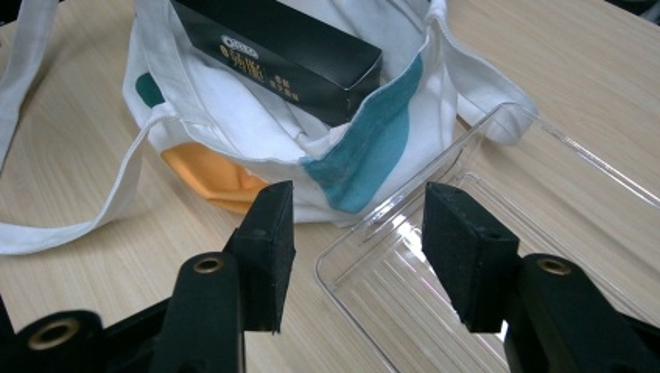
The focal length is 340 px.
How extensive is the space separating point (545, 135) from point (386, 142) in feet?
0.54

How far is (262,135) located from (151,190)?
0.10 meters

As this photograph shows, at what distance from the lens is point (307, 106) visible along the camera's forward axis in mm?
281

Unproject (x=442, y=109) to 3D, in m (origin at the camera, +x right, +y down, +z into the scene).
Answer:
(0.074, -0.050, 0.221)

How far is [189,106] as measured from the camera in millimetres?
253

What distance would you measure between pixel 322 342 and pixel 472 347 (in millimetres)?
92

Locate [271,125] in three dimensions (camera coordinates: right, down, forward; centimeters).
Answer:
(-4.3, -4.5, 25.2)

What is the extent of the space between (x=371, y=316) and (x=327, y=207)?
7.7cm

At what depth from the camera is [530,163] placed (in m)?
0.27

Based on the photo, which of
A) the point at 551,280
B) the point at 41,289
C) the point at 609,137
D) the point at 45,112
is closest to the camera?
the point at 551,280

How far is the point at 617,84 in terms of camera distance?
0.31 m

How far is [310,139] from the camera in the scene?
0.27 m

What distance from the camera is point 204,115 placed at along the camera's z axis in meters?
0.26

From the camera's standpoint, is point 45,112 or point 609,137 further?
point 45,112

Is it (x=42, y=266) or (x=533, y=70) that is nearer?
(x=42, y=266)

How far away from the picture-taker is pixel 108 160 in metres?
0.28

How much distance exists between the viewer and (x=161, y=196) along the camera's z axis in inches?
10.32

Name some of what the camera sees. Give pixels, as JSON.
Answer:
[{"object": "clear tray", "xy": [397, 278]}]
